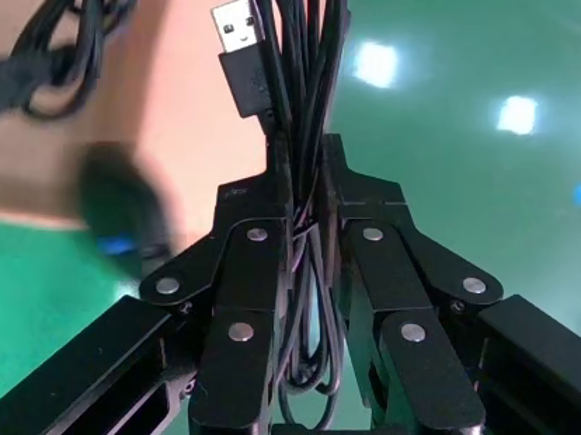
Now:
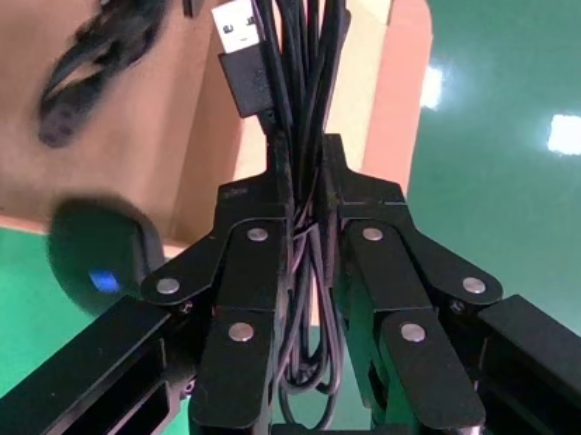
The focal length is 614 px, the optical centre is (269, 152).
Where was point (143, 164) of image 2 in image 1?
[59, 142]
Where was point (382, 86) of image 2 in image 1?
hidden
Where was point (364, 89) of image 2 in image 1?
hidden
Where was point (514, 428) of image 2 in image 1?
on the gripper
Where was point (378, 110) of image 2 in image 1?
hidden
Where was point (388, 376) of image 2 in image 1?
on the gripper
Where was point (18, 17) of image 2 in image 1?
out of view
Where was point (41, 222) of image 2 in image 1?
out of view
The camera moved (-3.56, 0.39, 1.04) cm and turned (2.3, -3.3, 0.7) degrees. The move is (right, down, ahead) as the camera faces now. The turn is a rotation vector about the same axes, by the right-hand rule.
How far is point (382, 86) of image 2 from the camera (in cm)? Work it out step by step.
Same point in image 1: hidden, so can't triangulate
Depth ≈ 55.8 cm
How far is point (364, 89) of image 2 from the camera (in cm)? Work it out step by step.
Same point in image 1: hidden, so can't triangulate
Depth ≈ 54.2 cm
